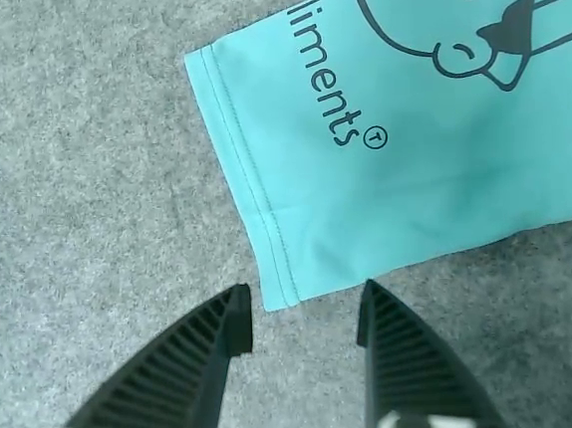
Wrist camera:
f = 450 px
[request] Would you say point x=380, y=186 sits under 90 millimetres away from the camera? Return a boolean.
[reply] False
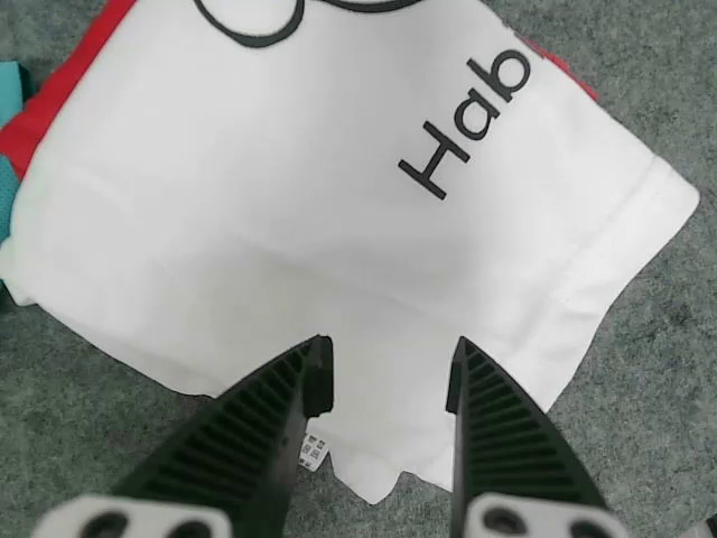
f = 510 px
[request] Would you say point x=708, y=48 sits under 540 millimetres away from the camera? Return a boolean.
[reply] True
